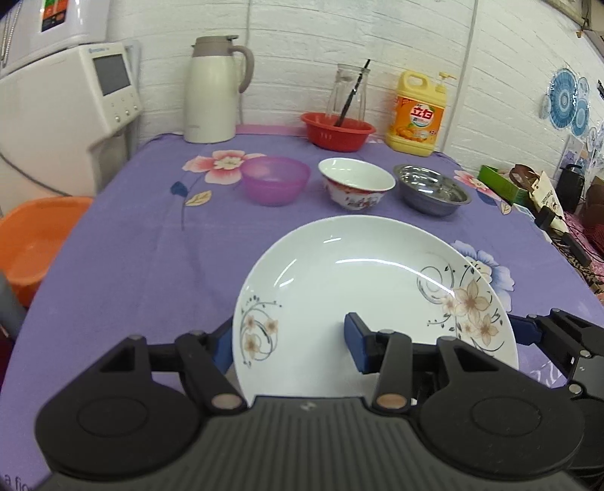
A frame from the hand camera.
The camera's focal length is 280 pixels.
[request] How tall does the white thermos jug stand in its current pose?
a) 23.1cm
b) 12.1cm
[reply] a)
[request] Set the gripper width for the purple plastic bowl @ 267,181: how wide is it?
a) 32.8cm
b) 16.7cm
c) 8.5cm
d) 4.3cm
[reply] c)
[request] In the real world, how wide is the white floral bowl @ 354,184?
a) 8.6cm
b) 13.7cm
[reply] a)
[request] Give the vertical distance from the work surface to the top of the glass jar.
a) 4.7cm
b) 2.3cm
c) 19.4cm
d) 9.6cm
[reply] c)
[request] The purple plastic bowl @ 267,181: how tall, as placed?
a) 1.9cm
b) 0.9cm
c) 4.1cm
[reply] c)
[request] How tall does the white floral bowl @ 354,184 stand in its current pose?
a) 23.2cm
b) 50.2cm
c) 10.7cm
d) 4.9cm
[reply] d)
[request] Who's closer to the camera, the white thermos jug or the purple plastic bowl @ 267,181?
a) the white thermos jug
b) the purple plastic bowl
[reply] b)
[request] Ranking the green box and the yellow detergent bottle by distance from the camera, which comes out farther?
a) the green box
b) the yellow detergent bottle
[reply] a)
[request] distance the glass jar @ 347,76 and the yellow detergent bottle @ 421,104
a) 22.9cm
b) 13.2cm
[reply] a)
